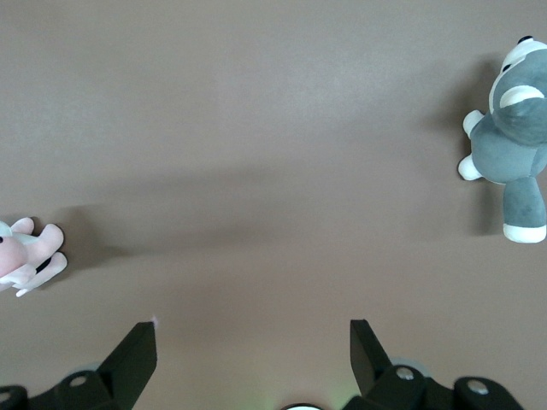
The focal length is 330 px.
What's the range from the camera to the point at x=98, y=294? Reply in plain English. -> 631mm, roughly.
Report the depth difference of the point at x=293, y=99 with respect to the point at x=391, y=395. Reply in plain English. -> I'd say 440mm.
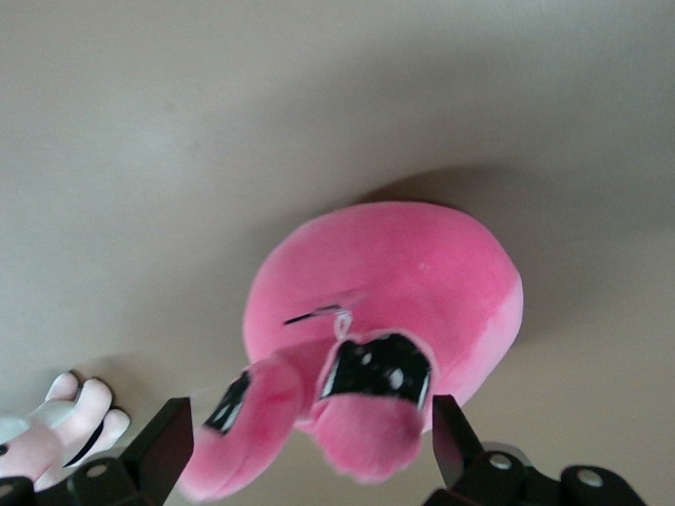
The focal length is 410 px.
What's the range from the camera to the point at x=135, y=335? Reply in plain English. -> 471mm, roughly.
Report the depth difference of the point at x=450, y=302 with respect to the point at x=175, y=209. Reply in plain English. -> I'd say -155mm.
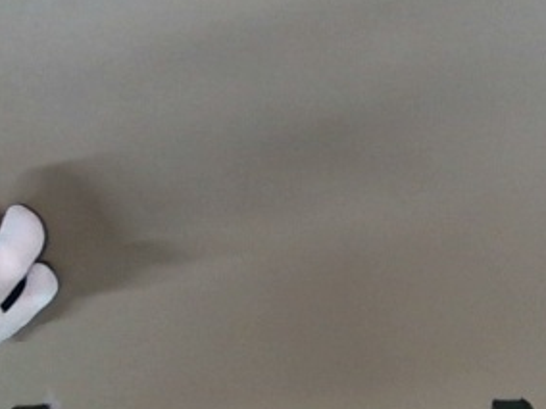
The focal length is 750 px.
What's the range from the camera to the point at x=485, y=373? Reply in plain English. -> 602mm, roughly.
